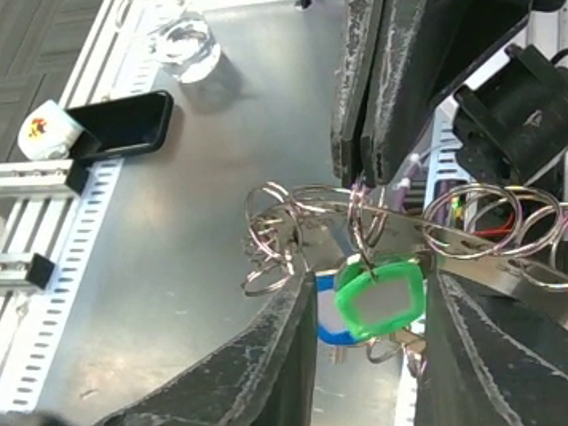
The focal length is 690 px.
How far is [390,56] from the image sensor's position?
0.133m

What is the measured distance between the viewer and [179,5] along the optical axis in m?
0.860

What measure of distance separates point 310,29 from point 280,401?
2.280ft

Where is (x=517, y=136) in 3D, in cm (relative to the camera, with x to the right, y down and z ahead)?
(15.4, -5.0, 43.5)

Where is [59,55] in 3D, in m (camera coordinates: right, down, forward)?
(-0.716, -0.514, 2.344)

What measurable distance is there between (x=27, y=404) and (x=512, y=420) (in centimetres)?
65.8

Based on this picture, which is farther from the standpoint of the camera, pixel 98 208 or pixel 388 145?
pixel 98 208

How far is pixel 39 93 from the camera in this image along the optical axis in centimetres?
227.8

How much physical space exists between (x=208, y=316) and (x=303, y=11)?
35.8 centimetres

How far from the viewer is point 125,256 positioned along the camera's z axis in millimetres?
700

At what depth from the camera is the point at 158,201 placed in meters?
0.717

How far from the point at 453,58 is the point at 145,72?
2.293ft

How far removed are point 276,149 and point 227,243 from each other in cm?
10.7

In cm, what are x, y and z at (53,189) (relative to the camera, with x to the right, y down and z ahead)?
(-23.8, -2.5, 76.2)

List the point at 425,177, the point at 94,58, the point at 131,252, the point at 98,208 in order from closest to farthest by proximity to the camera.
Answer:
the point at 425,177 < the point at 131,252 < the point at 98,208 < the point at 94,58

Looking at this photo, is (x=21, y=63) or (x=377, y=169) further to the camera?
(x=21, y=63)

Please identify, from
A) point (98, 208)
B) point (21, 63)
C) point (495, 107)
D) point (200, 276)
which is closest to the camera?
point (495, 107)

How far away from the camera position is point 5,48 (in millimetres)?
2492

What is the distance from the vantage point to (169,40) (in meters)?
0.775

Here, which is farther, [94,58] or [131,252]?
[94,58]

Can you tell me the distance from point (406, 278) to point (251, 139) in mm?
564

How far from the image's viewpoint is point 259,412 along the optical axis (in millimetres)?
79

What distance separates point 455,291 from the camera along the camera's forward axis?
12.6 cm
